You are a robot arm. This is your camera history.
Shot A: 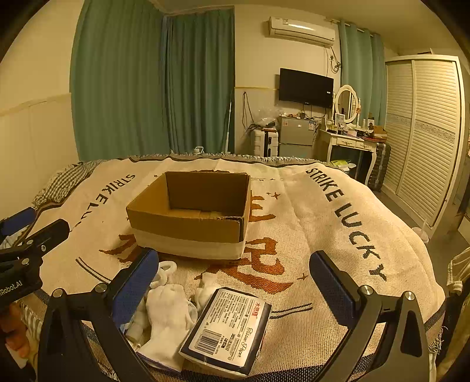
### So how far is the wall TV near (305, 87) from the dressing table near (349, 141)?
85.6 centimetres.

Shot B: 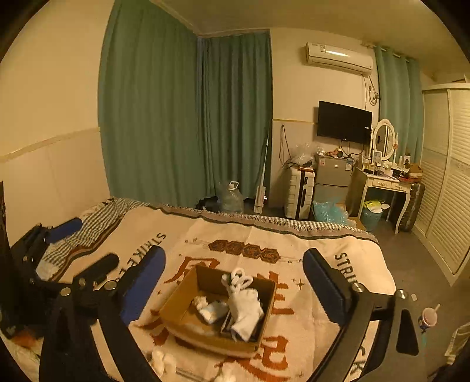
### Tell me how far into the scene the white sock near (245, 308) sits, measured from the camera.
33.9 centimetres.

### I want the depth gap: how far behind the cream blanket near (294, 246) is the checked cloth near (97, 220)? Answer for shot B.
10.7 centimetres.

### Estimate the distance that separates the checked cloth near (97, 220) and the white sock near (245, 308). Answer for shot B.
86.7 centimetres.

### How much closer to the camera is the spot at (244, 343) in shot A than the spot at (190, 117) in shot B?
182.2 centimetres.

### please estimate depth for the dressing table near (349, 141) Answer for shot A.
175.5 centimetres.

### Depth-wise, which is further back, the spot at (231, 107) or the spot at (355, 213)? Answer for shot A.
The spot at (231, 107).

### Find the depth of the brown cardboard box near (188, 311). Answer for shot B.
41.3 centimetres.

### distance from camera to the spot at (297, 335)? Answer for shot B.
33.2 centimetres.

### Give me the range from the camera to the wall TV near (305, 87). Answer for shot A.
182.6 centimetres.

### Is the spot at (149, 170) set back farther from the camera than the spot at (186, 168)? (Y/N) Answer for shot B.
N.

